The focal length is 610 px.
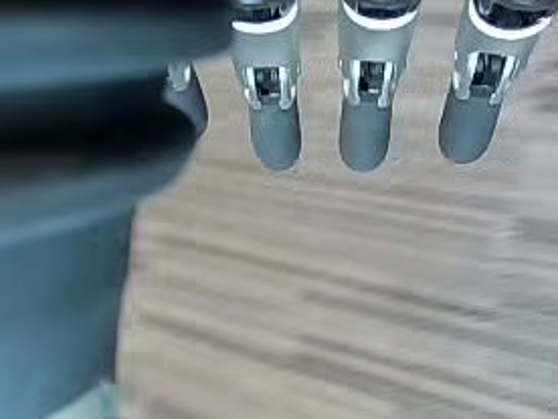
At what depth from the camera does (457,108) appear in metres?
0.151

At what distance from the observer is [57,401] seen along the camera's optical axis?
0.073 m

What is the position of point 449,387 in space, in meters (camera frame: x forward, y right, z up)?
(0.562, 0.164, -0.170)

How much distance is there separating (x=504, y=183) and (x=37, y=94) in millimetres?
544

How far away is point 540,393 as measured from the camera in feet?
1.717

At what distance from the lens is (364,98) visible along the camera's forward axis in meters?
0.159

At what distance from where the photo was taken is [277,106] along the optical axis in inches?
6.22

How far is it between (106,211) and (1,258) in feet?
0.036

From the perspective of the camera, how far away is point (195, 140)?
0.077 m

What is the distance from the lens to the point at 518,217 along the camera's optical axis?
54.4 cm

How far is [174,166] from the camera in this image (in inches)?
2.78

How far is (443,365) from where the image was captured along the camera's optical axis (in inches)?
22.33

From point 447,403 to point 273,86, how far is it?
0.492 meters

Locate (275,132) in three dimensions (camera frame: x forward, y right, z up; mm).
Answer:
(166, -1, 20)

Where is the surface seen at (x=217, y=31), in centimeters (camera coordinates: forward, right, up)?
(6.8, -0.6, 1.9)
